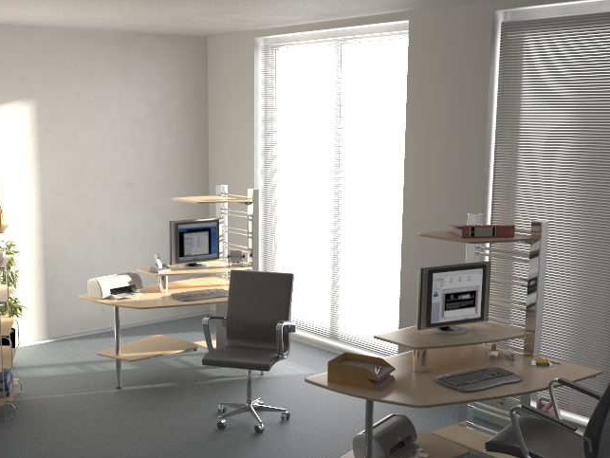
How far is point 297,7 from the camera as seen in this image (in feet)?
21.3

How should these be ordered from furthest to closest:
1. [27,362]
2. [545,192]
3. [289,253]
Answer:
[289,253], [27,362], [545,192]

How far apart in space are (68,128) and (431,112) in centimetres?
348

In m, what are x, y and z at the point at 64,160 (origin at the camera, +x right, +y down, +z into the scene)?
(-2.31, -0.66, 8.01)

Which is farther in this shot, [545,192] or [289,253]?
[289,253]

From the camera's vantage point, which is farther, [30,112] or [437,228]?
[30,112]

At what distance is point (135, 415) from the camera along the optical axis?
609 centimetres

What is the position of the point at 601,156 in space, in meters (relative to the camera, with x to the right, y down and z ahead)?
(1.98, -0.48, 5.81)

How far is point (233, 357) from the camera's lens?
5752 mm

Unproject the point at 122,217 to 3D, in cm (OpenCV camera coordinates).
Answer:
(-186, -12, 849)

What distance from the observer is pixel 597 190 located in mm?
5857

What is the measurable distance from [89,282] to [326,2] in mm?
2842

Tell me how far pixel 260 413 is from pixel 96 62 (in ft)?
12.9

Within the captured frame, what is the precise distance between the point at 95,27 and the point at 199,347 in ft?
10.4

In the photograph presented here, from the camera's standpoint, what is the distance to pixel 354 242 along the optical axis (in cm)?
780

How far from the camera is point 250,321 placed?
6.14 meters

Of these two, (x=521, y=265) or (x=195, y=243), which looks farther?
(x=195, y=243)

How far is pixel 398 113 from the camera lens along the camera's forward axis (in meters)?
7.28

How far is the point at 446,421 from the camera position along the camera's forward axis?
6123mm

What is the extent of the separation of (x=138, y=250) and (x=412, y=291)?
3.07 m

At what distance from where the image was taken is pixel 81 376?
275 inches

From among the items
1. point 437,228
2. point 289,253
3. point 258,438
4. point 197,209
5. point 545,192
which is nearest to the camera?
point 258,438

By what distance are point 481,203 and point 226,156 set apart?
327cm
